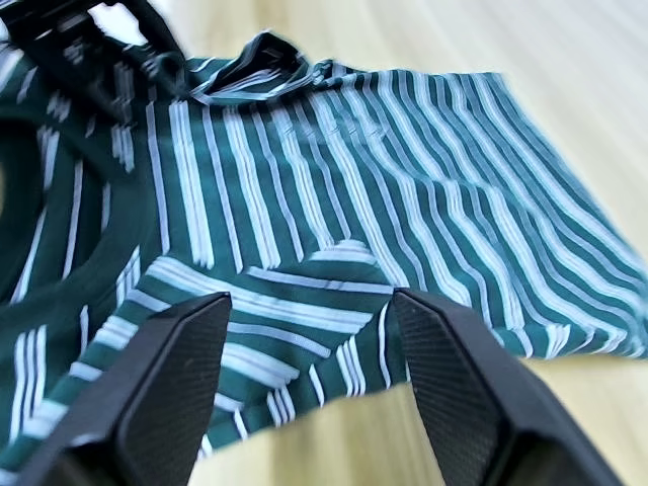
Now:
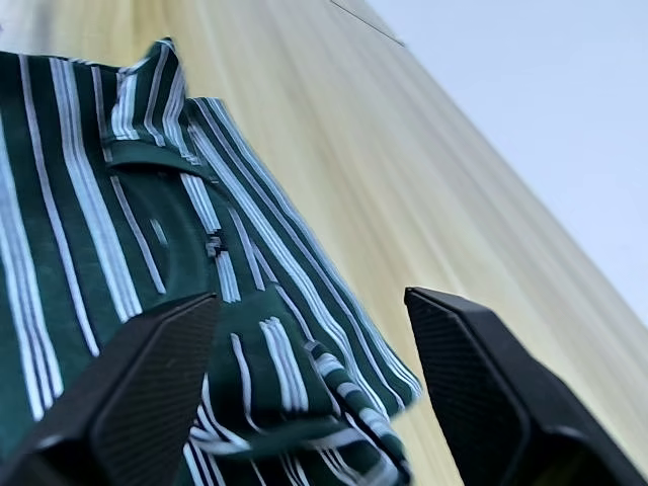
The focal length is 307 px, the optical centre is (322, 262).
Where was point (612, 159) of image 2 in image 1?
out of view
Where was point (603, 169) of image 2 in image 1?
out of view
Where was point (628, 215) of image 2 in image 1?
out of view
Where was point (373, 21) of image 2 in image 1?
out of view
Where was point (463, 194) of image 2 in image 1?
out of view
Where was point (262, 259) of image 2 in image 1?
moved
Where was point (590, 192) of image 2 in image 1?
out of view
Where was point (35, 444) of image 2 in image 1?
on the gripper
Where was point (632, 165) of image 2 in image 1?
out of view
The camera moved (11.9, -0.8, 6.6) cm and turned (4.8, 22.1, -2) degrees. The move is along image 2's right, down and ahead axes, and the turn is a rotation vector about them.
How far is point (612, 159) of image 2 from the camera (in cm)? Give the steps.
Same point in image 1: out of view, so can't triangulate
Estimated depth ≈ 48.7 cm
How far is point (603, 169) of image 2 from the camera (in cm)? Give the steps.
Same point in image 1: out of view, so can't triangulate
Estimated depth ≈ 49.7 cm
